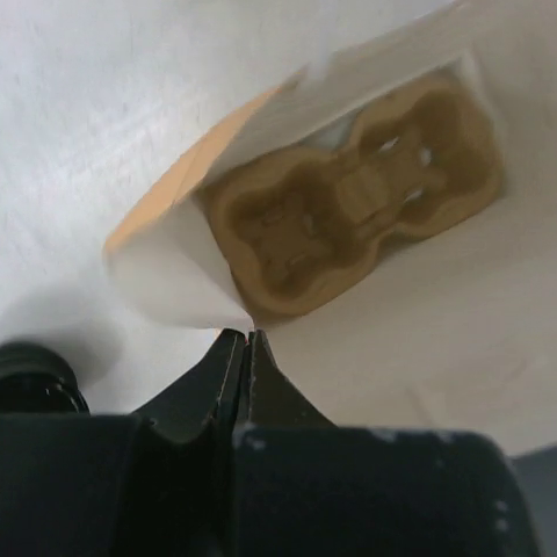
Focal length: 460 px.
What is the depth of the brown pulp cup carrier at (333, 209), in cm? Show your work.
Physical size ≈ 21.8 cm
Endpoints: (228, 262), (492, 131)
Size in pixels = sqrt((492 - 228)^2 + (262 - 131)^2) = 295 px
Distance from the camera = focal length * physical size / size in pixels = 460 * 21.8 / 295 = 34.0 cm
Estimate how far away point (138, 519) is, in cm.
3.8
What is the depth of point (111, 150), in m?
0.358
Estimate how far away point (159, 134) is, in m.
0.358
